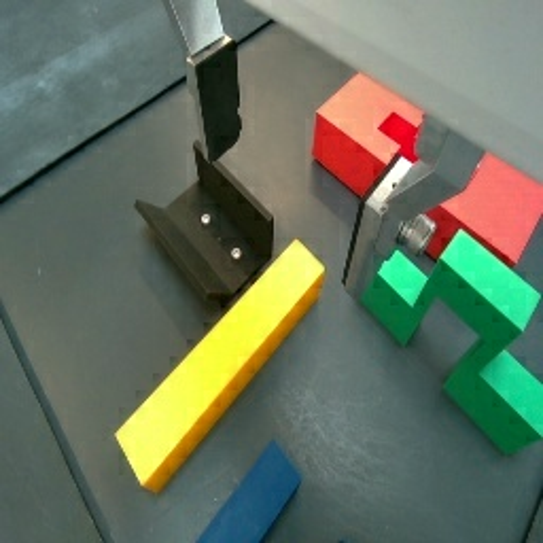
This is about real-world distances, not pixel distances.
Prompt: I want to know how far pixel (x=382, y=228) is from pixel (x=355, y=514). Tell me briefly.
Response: The straight-line distance between pixel (x=382, y=228) and pixel (x=355, y=514) is 8.3 in.

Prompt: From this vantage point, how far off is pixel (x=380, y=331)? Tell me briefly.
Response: Pixel (x=380, y=331) has a depth from the camera of 12.7 in.

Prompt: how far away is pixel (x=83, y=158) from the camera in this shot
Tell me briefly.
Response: Along the camera's viewing axis, pixel (x=83, y=158) is 16.8 in out.

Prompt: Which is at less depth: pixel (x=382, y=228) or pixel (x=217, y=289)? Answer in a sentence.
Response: Of pixel (x=382, y=228) and pixel (x=217, y=289), the camera is closer to pixel (x=382, y=228).

